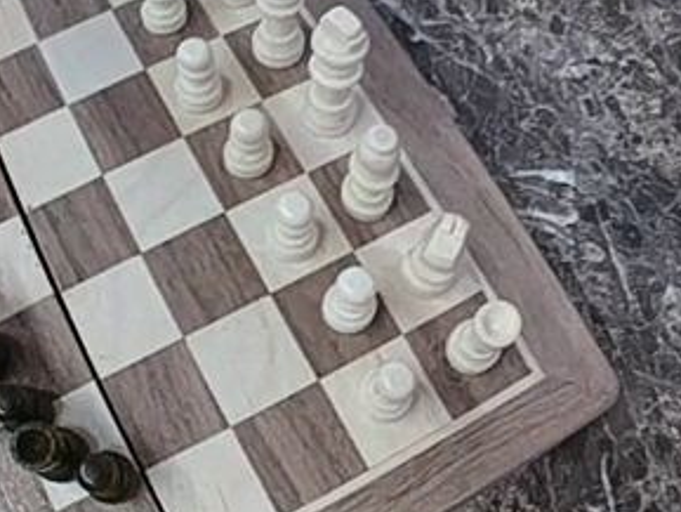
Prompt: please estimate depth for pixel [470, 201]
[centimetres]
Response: 26.5 centimetres

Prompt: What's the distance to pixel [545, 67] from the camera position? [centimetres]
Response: 31.6 centimetres

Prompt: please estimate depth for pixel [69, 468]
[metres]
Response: 0.213 metres

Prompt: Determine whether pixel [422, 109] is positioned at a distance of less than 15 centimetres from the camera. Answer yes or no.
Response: No

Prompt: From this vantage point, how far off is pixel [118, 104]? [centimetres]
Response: 26.5 centimetres

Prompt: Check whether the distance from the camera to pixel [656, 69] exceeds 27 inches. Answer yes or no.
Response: No

